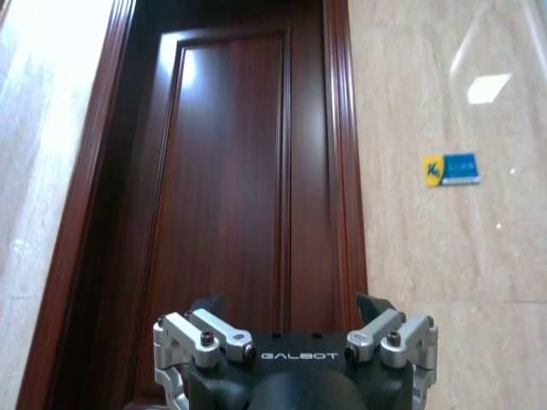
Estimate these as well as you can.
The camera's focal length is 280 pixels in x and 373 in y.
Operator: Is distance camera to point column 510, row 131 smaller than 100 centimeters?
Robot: yes
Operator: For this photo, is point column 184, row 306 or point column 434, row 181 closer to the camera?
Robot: point column 434, row 181
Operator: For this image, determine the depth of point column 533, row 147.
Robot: 62.7 centimeters
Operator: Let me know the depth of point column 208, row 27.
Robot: 102.0 centimeters
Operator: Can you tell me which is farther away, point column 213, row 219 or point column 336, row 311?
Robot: point column 213, row 219
